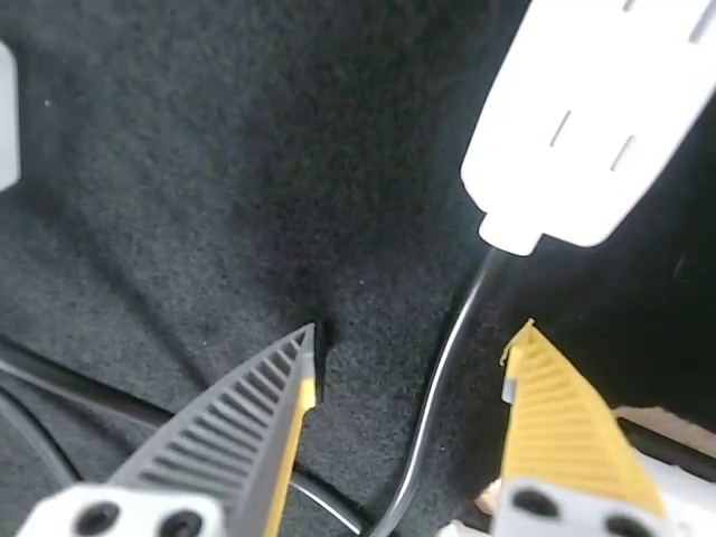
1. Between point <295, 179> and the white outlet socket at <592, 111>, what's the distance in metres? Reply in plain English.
Just about 0.059 m.
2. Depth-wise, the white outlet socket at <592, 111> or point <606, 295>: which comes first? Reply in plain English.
The white outlet socket at <592, 111> is closest.
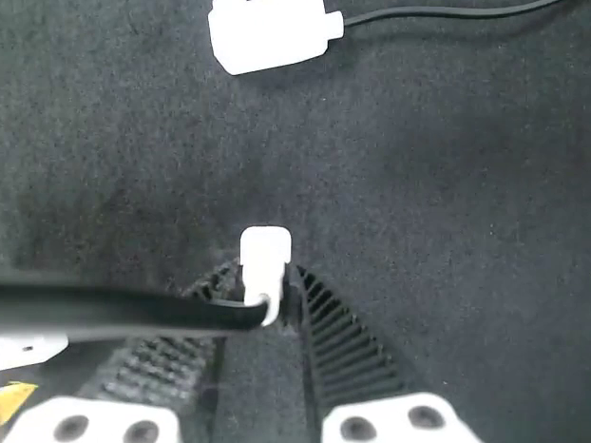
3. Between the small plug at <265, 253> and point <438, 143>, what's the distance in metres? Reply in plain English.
Just about 0.118 m.
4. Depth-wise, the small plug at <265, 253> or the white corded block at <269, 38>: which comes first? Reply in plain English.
The small plug is closest.
